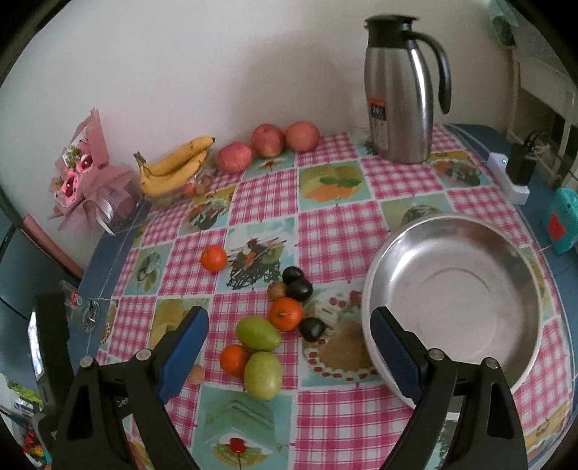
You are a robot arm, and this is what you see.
Input: Could you tell me the width of the lone tangerine seen at (214, 258), in cm? A rough figure will do. Tell me briefly.
Output: Around 4 cm, I'd say.
Input: How long would a straight line from the steel dish seen at (470, 231) to the steel jug seen at (397, 101) be, in cm? A rough figure will do. Tell me briefly.
Output: Around 22 cm, point to point.
Input: I'd like to know which is nearer the camera: the steel dish seen at (470, 231) or the lone tangerine seen at (214, 258). Answer in a sentence.
Output: It's the steel dish.
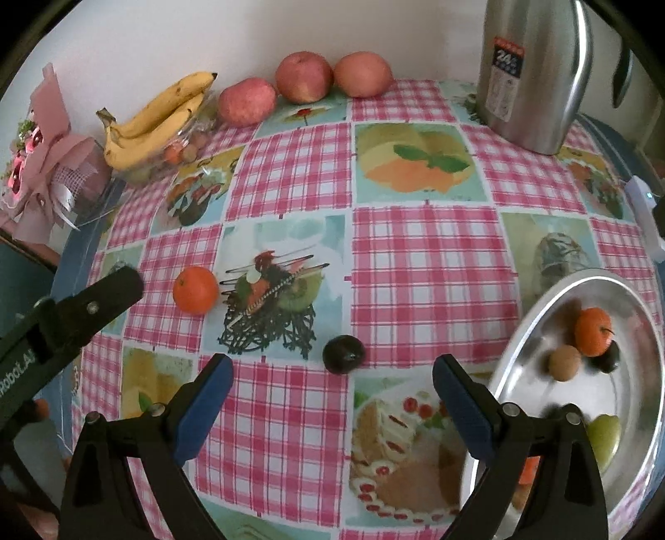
Input: How long would a straight line from the metal plate seen at (540, 307) to the dark plum seen at (343, 354) be, in cm? A rough figure will do. Tell me briefly.
Output: Around 12 cm, point to point.
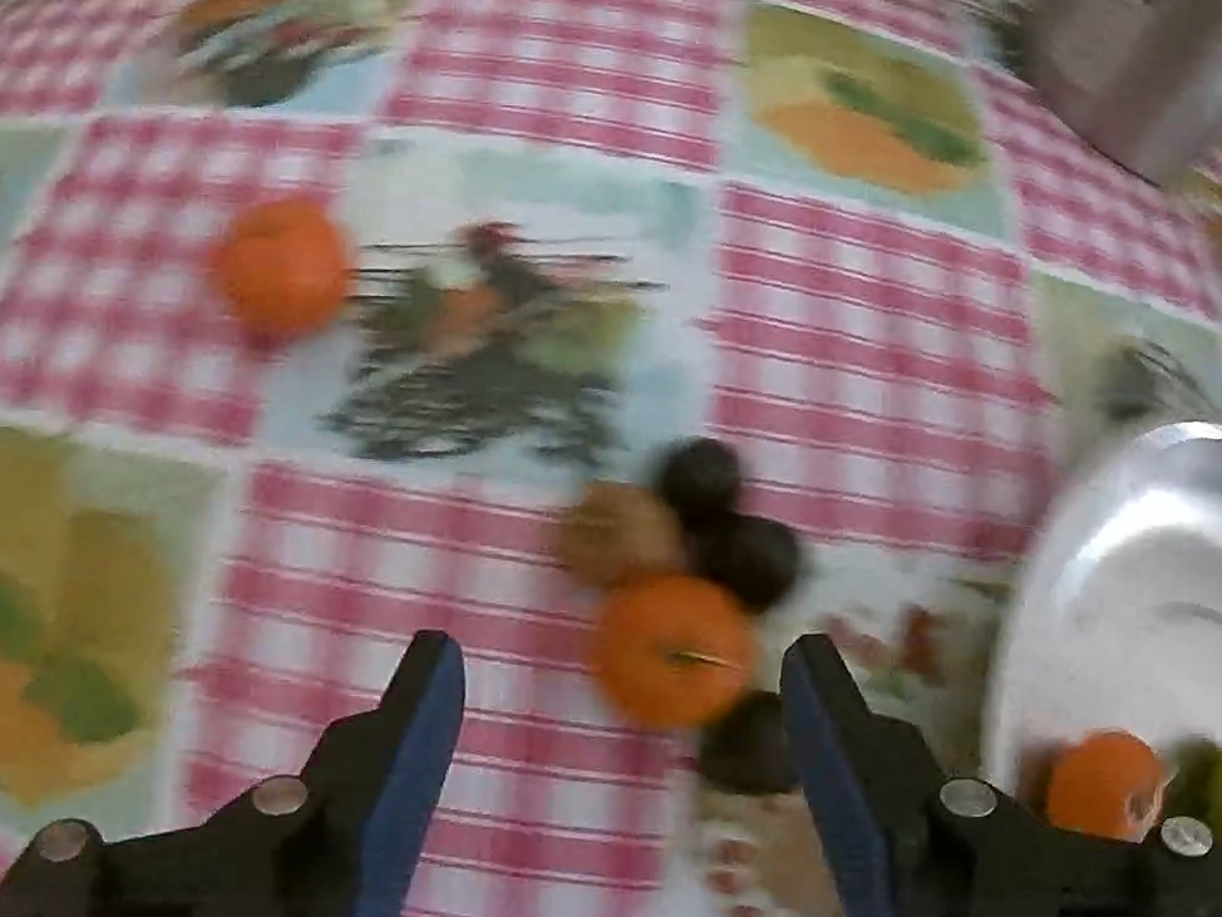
Input: How long would a straight line from the loose tangerine seen at (670, 647) to the counter seen at (863, 340) be, in cm? A rough figure will do. Tell me briefly.
Output: Around 12 cm, point to point.
